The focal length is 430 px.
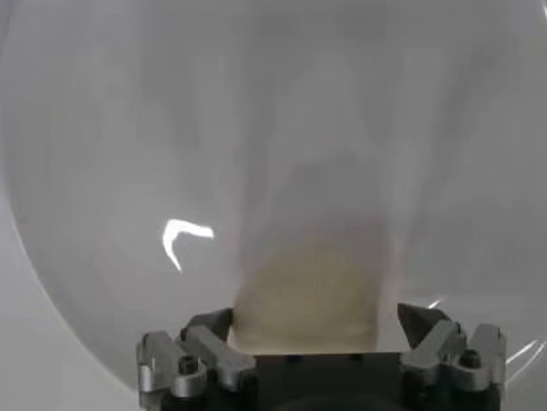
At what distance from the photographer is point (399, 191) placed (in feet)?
0.772

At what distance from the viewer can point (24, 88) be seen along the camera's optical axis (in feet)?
0.710

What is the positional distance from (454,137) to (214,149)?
0.425ft

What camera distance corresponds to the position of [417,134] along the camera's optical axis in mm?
230

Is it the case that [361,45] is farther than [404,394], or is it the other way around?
[361,45]

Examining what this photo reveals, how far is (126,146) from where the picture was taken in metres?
0.232

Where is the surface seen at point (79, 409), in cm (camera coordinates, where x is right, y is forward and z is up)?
(-11.5, 26.0, -12.1)

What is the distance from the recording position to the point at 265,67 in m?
0.228

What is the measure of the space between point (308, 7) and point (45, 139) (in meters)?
0.147

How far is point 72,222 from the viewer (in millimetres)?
228

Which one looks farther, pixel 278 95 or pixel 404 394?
pixel 278 95

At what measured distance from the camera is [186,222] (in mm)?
239

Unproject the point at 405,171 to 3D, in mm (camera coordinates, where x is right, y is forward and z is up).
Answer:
(73, 234, 19)

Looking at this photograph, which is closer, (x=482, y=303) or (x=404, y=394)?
(x=404, y=394)

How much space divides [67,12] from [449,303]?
0.816ft

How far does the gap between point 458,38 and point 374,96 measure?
5.2 cm

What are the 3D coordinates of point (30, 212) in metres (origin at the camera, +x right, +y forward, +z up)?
(-0.120, 0.222, -0.004)

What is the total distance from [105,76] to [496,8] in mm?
201

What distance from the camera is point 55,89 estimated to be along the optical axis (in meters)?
0.220

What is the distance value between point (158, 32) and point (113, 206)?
0.301 feet

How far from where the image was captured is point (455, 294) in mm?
240
